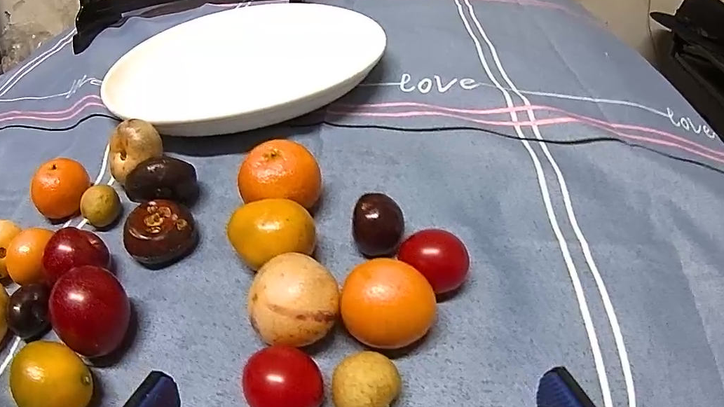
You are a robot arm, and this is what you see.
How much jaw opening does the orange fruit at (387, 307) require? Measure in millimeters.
38 millimeters
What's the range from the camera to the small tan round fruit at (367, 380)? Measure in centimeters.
15 centimeters
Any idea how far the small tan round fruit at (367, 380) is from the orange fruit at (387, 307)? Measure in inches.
1 inch
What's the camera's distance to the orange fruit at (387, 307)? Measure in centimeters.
16 centimeters
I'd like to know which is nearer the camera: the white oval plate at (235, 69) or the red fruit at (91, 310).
the red fruit
